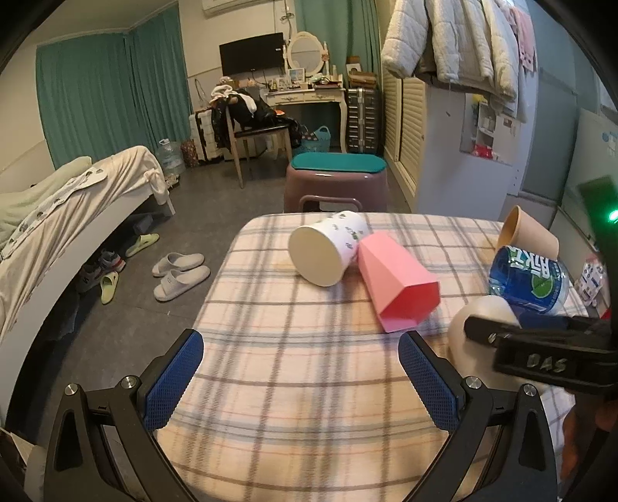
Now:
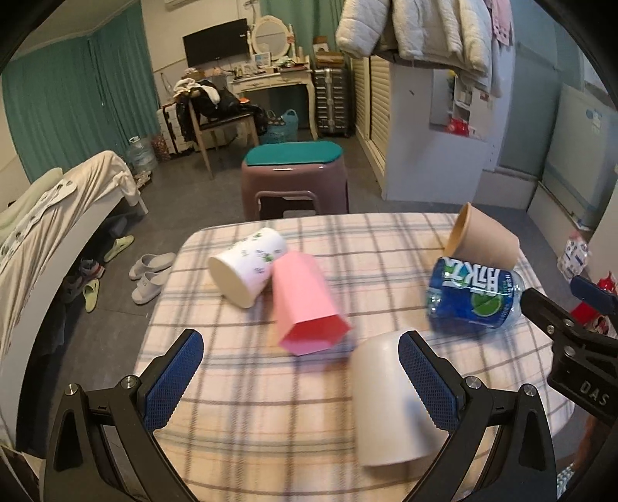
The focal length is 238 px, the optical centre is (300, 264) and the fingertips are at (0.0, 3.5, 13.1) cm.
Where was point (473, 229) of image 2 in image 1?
[523, 228]
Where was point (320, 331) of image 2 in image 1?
[409, 308]
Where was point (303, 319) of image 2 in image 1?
[413, 283]
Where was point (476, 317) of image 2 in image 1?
[534, 298]
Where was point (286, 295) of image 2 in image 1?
[386, 265]
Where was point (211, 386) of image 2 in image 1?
[290, 366]
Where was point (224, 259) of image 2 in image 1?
[317, 229]
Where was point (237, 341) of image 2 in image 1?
[320, 319]
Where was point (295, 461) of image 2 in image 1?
[390, 445]
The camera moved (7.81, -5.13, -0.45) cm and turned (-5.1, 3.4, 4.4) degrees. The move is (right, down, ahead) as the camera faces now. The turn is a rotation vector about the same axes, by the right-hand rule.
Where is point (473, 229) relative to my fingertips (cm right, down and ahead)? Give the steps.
In image 1: (523, 228)
Lens distortion: too large to triangulate
Estimated depth ≈ 22.2 cm
Right of the camera ≈ 20.3 cm
Down from the camera ≈ -4.1 cm
Offset = (right, down, depth) − fingertips = (20.3, -4.1, 22.2) − (0.0, 3.5, 13.1) = (20.3, -7.6, 9.1) cm
Between the fingers? no
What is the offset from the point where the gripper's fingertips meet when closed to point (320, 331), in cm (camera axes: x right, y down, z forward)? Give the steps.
In image 1: (409, 308)
Lens distortion: too large to triangulate
Estimated depth ≈ 20.3 cm
Right of the camera ≈ 1.7 cm
Down from the camera ≈ 5.9 cm
Offset = (right, down, depth) − fingertips = (1.7, 5.9, 20.3) − (0.0, 3.5, 13.1) = (1.7, 2.4, 7.2) cm
Between the fingers? no
